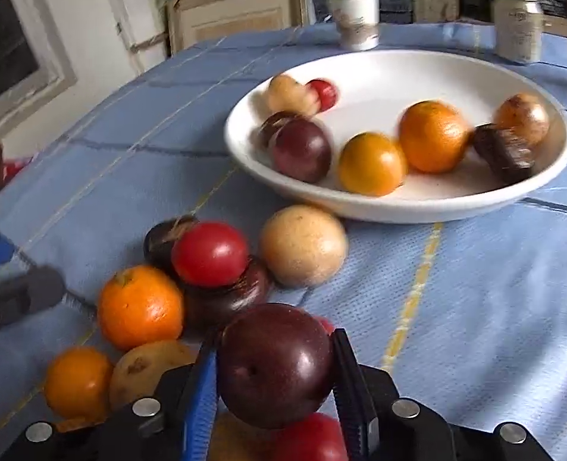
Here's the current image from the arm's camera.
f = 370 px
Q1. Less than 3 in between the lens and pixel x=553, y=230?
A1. No

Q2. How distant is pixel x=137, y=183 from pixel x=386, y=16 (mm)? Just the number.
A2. 1249

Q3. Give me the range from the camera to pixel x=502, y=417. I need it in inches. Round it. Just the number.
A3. 4

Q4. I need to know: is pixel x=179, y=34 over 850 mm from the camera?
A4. Yes

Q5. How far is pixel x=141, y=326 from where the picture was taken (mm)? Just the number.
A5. 153

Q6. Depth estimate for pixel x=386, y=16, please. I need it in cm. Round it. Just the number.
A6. 116

